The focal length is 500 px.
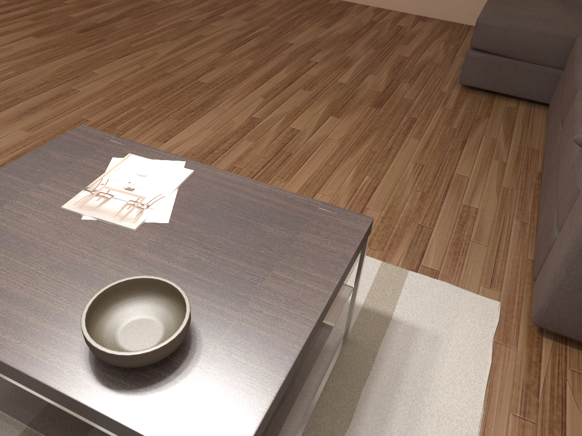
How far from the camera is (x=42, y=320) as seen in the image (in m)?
1.11

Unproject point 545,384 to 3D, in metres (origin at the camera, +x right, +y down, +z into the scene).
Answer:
(0.88, 0.58, 1.75)

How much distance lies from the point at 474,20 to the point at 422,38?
0.86m

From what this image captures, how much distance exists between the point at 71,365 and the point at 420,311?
1.34 meters

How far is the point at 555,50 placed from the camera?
3371mm

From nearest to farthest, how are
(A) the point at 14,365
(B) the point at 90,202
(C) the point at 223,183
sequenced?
1. (A) the point at 14,365
2. (B) the point at 90,202
3. (C) the point at 223,183

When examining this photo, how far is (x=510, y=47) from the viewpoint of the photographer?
3477 mm

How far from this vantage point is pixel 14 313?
44.2 inches

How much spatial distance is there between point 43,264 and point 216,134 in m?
1.84

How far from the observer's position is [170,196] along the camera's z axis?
4.96 feet

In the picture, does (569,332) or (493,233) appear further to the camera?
(493,233)

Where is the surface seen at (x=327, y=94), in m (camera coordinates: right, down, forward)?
(0.26, -0.87, 3.56)

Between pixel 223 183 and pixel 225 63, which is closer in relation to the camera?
pixel 223 183

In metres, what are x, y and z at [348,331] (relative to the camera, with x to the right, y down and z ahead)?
(0.20, 0.41, 1.80)

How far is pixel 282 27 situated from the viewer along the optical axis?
15.4 ft

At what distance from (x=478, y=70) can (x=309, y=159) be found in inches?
66.0

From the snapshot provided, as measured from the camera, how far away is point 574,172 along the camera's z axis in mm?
1934

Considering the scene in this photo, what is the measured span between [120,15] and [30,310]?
417 centimetres

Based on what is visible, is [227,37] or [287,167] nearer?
[287,167]

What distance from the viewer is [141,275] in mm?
1245

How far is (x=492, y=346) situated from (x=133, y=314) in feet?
4.39

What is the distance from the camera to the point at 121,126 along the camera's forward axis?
2973 millimetres

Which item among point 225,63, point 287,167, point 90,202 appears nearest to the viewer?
point 90,202
